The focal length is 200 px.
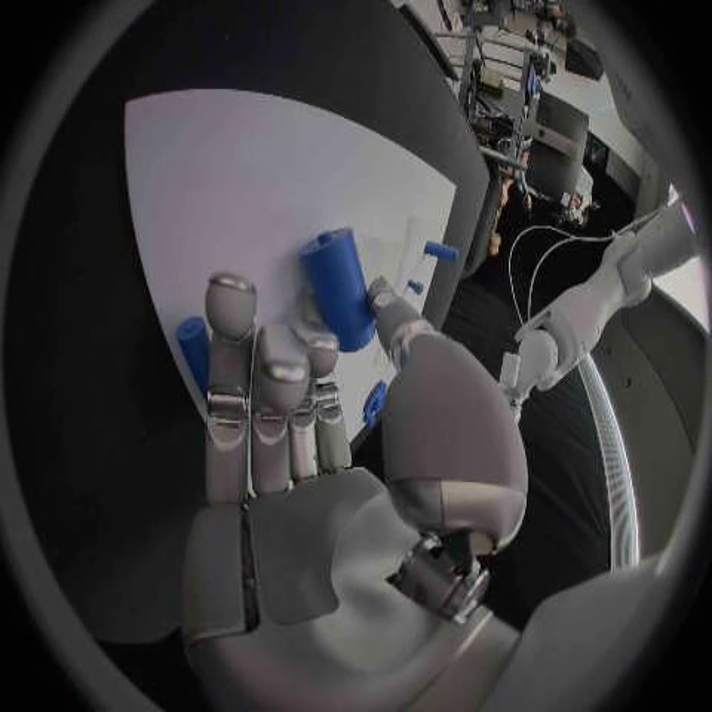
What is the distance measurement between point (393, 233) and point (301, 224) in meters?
0.108

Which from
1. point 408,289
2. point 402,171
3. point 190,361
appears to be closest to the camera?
point 190,361

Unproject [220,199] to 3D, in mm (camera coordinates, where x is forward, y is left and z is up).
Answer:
(66, 57, 54)

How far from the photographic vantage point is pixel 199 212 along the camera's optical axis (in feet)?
0.204

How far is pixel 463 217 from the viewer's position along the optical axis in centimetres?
37.5

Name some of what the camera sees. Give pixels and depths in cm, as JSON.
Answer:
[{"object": "blue cylinder", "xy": [338, 285], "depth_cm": 11.6}]

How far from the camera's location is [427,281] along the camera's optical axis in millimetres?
338

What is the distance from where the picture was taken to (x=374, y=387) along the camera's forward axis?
339mm

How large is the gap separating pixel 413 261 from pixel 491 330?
7.055 feet

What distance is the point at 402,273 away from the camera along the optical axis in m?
0.224

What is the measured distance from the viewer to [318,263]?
109 mm

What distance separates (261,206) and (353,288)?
64 mm

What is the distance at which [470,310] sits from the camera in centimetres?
201.1

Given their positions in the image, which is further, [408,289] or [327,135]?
[408,289]

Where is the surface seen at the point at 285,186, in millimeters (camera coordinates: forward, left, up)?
(86, 33, 70)

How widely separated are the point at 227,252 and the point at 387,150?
0.428ft

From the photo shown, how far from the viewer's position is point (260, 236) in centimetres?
9.0
